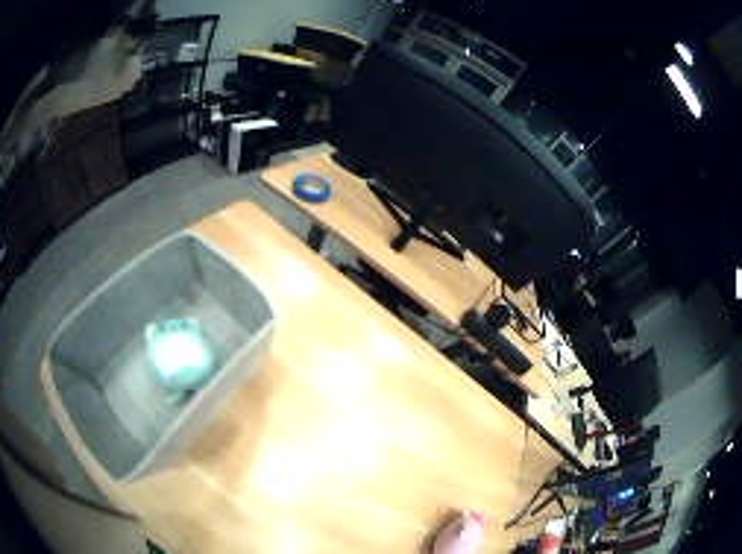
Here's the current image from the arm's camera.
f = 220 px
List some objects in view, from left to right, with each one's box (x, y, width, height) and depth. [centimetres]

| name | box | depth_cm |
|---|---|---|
| light teal object | [144, 317, 73, 76] | 27.2 |
| blue tape roll | [293, 173, 38, 29] | 61.2 |
| black computer monitor | [331, 44, 261, 243] | 50.2 |
| black monitor stand | [370, 179, 93, 82] | 60.1 |

